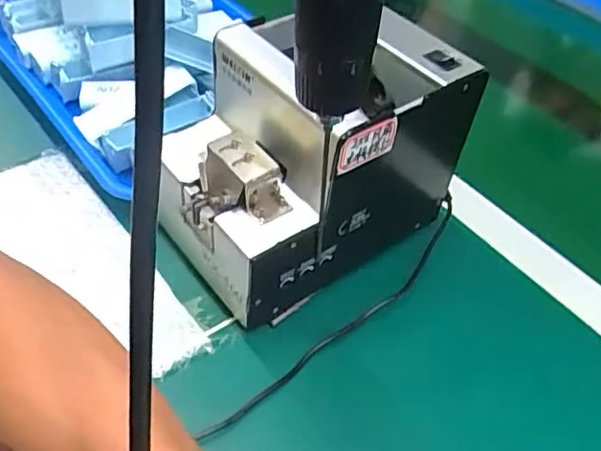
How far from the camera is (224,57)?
368mm

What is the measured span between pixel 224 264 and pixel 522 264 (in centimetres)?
23.7

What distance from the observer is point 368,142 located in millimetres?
326

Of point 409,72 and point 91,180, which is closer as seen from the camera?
point 409,72

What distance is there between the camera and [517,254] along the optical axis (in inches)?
18.37

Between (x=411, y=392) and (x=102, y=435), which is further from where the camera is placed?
(x=411, y=392)

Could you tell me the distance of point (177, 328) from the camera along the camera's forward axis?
0.384m

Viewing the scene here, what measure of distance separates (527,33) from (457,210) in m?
0.690

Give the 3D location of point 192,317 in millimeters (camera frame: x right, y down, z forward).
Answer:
(-72, 62, 395)

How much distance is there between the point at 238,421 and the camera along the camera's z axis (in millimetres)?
347

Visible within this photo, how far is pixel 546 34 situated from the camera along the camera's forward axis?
98.4 cm

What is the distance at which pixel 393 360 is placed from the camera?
0.402m

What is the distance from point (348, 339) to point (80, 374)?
0.180 m

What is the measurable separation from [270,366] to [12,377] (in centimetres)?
15.5

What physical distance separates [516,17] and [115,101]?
0.748 meters

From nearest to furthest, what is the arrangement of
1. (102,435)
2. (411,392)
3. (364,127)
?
1. (102,435)
2. (364,127)
3. (411,392)

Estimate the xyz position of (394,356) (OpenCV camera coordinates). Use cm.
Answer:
(6.3, 8.8, 40.2)

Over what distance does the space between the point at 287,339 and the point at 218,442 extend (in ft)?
0.259

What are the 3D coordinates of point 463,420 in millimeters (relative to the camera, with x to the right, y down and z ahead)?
(112, 134, 412)

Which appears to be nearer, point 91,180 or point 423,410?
point 423,410

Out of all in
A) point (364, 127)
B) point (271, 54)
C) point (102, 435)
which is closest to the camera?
point (102, 435)

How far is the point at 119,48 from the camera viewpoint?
502mm

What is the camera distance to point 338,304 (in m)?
0.405
